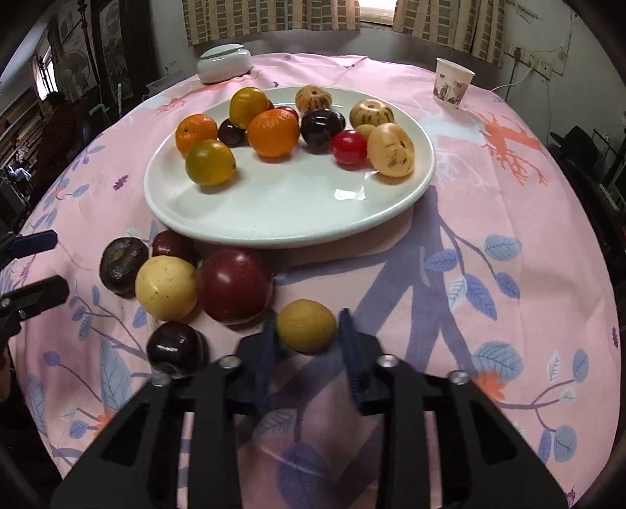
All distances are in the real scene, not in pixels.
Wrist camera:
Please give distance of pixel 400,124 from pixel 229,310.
0.226 meters
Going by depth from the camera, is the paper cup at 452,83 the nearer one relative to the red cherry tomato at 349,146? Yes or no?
No
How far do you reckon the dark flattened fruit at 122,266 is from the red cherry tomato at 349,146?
0.190 meters
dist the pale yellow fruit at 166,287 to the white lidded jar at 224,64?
0.550 meters
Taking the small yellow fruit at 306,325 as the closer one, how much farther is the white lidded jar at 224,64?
0.289 meters
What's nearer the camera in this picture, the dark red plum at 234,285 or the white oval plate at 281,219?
The dark red plum
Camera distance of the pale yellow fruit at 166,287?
0.104 meters
